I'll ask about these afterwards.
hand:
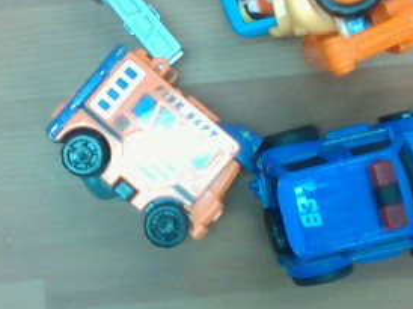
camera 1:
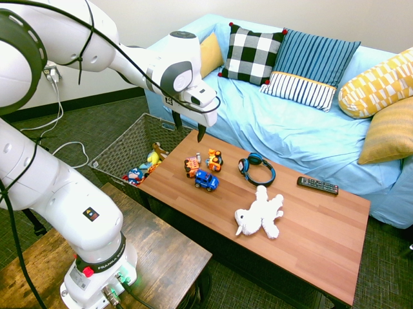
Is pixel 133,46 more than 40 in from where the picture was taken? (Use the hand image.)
no
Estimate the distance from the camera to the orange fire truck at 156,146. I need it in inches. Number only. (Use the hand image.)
15.7
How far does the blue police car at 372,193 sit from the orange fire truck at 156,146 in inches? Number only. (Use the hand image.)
3.8
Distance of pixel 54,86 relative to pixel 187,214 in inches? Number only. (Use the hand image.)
3.7
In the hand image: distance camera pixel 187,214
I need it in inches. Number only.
15.5
